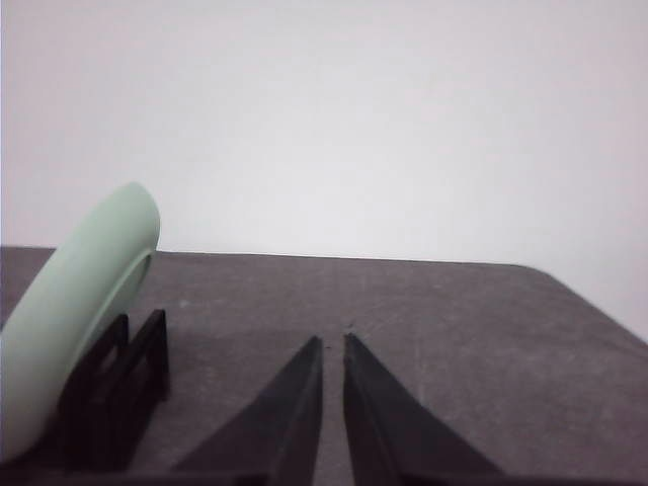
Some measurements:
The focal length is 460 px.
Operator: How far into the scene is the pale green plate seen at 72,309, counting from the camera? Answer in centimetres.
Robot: 23.9
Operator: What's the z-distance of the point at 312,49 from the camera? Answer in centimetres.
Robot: 66.7
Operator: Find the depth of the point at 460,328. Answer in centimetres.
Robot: 54.7
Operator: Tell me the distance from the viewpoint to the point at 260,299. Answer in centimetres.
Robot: 59.1
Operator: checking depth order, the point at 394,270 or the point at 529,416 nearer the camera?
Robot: point at 529,416
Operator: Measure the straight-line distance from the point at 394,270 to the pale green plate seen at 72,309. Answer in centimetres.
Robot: 54.0
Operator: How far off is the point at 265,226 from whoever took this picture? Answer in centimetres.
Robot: 74.0
